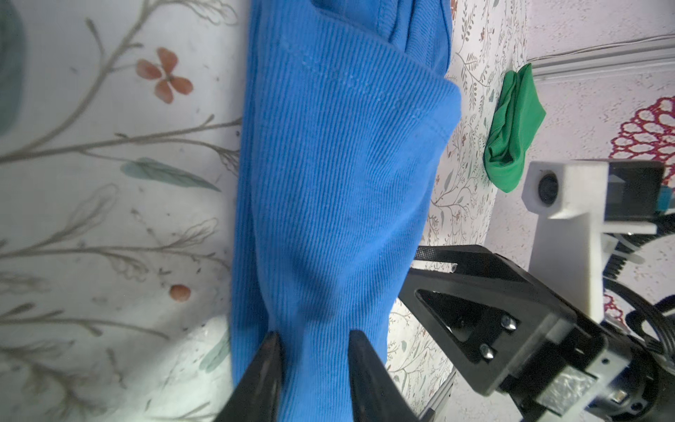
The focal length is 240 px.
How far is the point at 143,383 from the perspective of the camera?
3.29 inches

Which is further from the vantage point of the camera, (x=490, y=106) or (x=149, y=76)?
(x=490, y=106)

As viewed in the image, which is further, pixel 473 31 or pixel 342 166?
pixel 473 31

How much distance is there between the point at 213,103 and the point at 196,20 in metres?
0.02

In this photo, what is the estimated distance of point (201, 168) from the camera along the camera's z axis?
0.277ft

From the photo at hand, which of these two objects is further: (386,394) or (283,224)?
(283,224)

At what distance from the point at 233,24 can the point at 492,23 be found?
356mm

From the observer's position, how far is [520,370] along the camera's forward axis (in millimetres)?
127

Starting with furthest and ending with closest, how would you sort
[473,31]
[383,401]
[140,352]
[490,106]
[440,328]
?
[490,106]
[473,31]
[440,328]
[140,352]
[383,401]

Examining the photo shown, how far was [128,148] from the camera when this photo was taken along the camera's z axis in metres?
0.07

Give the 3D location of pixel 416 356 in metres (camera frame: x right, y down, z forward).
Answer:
(0.129, 0.183, 0.313)

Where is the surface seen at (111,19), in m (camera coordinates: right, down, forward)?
(-0.055, -0.048, 0.063)

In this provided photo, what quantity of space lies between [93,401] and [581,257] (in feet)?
0.73

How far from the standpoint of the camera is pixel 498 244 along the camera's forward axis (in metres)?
0.61

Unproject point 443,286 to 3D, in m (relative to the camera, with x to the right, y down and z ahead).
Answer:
(0.074, 0.043, 0.139)

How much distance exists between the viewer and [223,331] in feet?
0.33

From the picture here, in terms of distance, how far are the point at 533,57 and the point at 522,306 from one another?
0.74 meters

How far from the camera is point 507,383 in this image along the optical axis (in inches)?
5.17

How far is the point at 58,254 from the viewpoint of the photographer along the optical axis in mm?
64

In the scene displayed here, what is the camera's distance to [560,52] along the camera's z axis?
0.55 meters

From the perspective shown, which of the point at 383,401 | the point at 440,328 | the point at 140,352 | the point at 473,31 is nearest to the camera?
the point at 383,401

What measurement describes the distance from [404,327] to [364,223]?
0.689 feet

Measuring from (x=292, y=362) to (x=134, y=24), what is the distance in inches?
4.55
